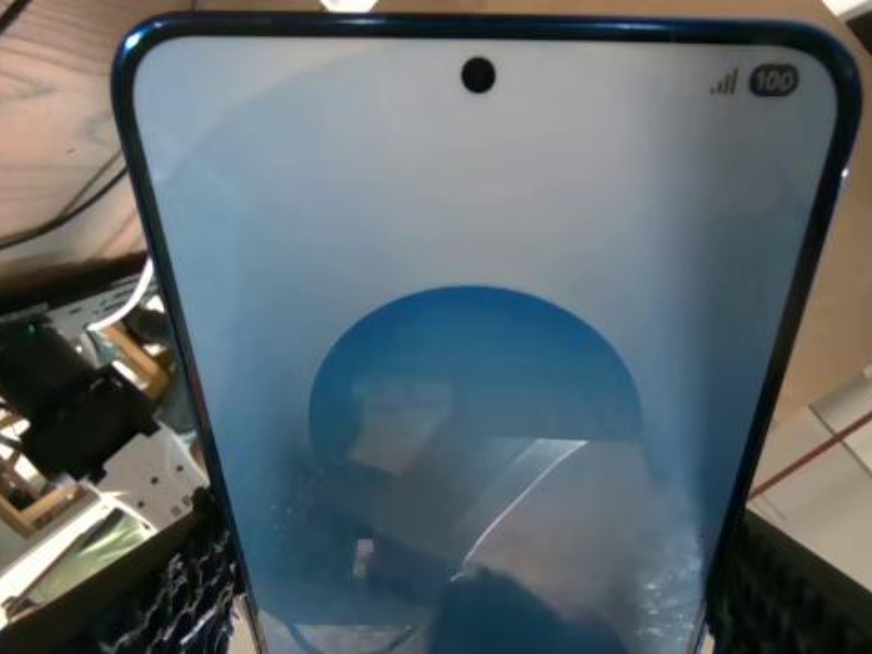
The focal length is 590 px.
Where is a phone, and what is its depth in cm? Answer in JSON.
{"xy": [487, 211], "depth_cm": 6.7}
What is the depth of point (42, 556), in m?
1.786
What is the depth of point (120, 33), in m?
0.346
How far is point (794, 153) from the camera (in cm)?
6.2
